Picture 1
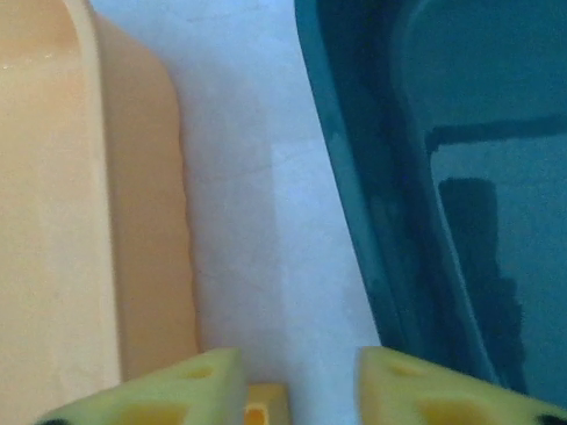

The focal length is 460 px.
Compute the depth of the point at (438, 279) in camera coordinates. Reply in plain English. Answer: The camera is 14.6 cm from the point at (438, 279).
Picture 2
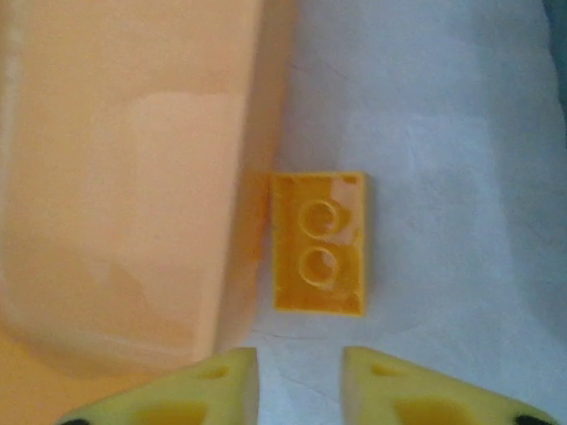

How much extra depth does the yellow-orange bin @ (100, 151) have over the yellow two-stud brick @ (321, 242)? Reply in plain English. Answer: The yellow-orange bin @ (100, 151) sits 3.8 cm further back.
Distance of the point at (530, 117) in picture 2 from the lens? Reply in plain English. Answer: 15.1 cm.
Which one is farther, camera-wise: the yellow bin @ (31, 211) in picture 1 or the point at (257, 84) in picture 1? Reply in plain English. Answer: The yellow bin @ (31, 211) in picture 1 is more distant.
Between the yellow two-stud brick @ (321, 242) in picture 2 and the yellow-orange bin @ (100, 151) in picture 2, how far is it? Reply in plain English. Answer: Roughly 10.9 cm.
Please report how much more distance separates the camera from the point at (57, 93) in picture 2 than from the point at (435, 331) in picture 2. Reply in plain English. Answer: The point at (57, 93) in picture 2 sits 4.7 cm further back.
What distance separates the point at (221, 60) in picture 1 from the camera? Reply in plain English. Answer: The point at (221, 60) in picture 1 sits about 18.5 cm away.
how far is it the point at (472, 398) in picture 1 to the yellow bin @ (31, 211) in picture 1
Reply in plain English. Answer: That's roughly 20.8 cm.
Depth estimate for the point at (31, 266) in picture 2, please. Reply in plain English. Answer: Estimated at 21.5 cm.
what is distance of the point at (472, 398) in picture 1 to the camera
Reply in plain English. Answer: Close to 6.9 cm.
